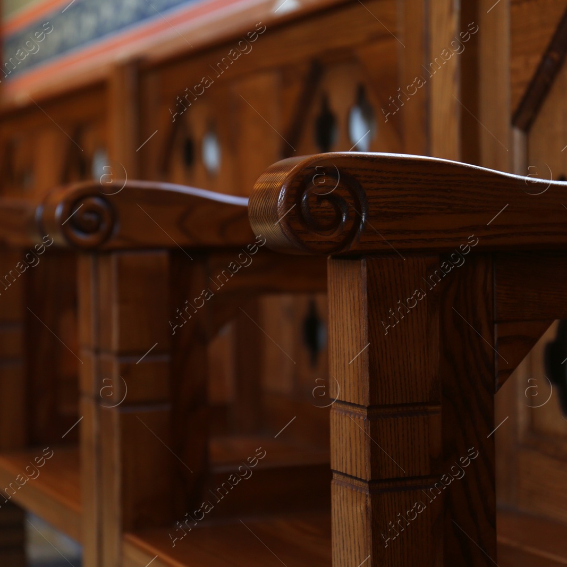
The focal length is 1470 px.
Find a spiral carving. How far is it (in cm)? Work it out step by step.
Position in the image: (325, 210)
Edges: (321, 253), (328, 166)
Size in the image = √((328 − 321)² + (253 − 166)²) = 87 px
True size ≈ 7.1 cm
Depth = focal length × true size / size in the image = 1470 × 7.1 / 87 = 120.0 cm
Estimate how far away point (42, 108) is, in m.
3.331
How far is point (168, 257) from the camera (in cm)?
162.2
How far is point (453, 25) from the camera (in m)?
1.833
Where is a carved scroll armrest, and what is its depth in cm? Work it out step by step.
Position in the image: (144, 217)
Edges: (36, 215), (247, 220)
Size in the image = √((247 − 36)² + (220 − 215)²) = 211 px
True size ≈ 22.7 cm
Depth = focal length × true size / size in the image = 1470 × 22.7 / 211 = 158.1 cm
